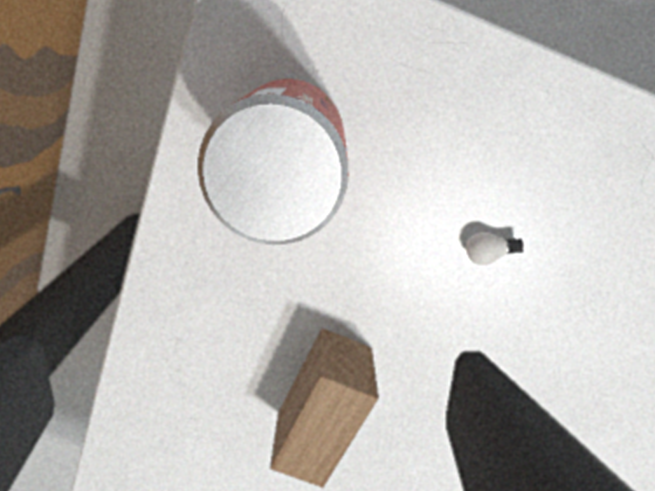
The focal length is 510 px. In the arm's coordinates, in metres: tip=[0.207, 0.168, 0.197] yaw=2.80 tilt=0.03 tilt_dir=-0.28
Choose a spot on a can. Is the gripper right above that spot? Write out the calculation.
Can: at (275, 163)
Where the gripper would land: (300, 170)
Gap right in the picture ≈ -0.011 m
Gap up in the picture ≈ 0.002 m
Picture right, in the arm's axes = (cos(yaw), sin(yaw)) = (cos(2.80), sin(2.80)) = (-0.942, 0.335)
Picture up, in the arm's axes = (-sin(yaw), cos(yaw)) = (-0.335, -0.942)
Move = gap right × picture right + gap up × picture up = -0.011 × (-0.942, 0.335) + 0.002 × (-0.335, -0.942) = (0.010, -0.006) m
New position = tip + move = (0.207, 0.168) + (0.010, -0.006) = (0.217, 0.162) m
Length of the move = √(0.010² + (-0.006)²) = 0.012 m
Lined up (within 0.02 m)? 0.012 < 0.02, so yes
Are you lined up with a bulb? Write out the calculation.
Bulb: at (491, 248)
Where the gripper would land: (300, 170)
Gap right in the picture ≈ 0.127 m
Gap up in the picture ≈ -0.071 m
Picture right, in the arm's axes = (cos(yaw), sin(yaw)) = (cos(2.80), sin(2.80)) = (-0.942, 0.335)
Picture up, in the arm's axes = (-sin(yaw), cos(yaw)) = (-0.335, -0.942)
Move = gap right × picture right + gap up × picture up = 0.127 × (-0.942, 0.335) + (-0.071) × (-0.335, -0.942) = (-0.096, 0.109) m
New position = tip + move = (0.207, 0.168) + (-0.096, 0.109) = (0.111, 0.277) m
Length of the move = √((-0.096)² + 0.109²) = 0.145 m
Lined up (within 0.02 m)? 0.145 ≥ 0.02, so no
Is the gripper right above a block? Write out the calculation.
Block: at (324, 408)
Where the gripper would land: (300, 170)
Gap right in the picture ≈ 0.018 m
Gap up in the picture ≈ -0.178 m
Picture right, in the arm's axes = (cos(yaw), sin(yaw)) = (cos(2.80), sin(2.80)) = (-0.942, 0.335)
Picture up, in the arm's axes = (-sin(yaw), cos(yaw)) = (-0.335, -0.942)
Move = gap right × picture right + gap up × picture up = 0.018 × (-0.942, 0.335) + (-0.178) × (-0.335, -0.942) = (0.043, 0.174) m
New position = tip + move = (0.207, 0.168) + (0.043, 0.174) = (0.250, 0.342) m
Length of the move = √(0.043² + 0.174²) = 0.179 m
Lined up (within 0.02 m)? 0.179 ≥ 0.02, so no
